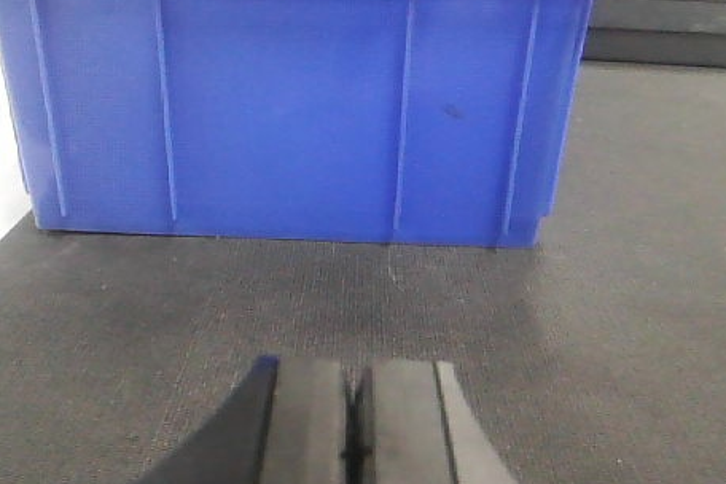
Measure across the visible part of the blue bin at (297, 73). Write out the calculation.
True size ≈ 32.0 cm
Opposite edges: (4, 63), (574, 83)
Size in the image = sqrt((574 - 4)^2 + (83 - 63)^2) = 570 px
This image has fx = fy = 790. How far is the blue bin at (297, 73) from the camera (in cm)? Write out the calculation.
Depth = focal length * true size / size in the image = 790 * 32.0 / 570 = 44.4 cm
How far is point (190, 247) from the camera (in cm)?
47.6
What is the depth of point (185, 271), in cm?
44.8
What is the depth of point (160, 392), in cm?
34.5
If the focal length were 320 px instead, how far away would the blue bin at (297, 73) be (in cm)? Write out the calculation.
Depth = focal length * true size / size in the image = 320 * 32.0 / 570 = 18.0 cm
